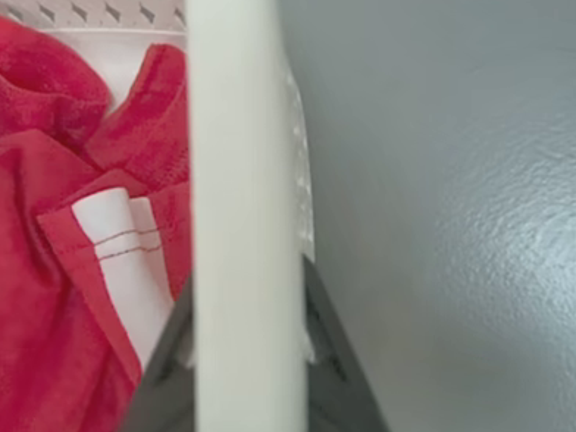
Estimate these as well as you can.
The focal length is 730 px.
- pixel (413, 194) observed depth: 212 millimeters
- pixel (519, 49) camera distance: 209 millimeters
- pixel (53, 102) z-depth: 214 millimeters
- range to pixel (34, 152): 197 millimeters
